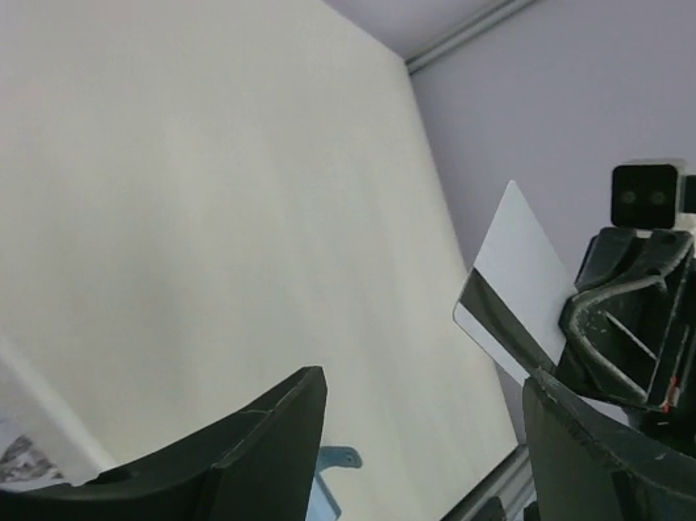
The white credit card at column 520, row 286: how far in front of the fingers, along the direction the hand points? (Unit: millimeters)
50 mm
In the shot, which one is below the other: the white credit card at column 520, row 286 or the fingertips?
The fingertips
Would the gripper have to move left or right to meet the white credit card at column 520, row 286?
Right
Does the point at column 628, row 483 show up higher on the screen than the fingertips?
No
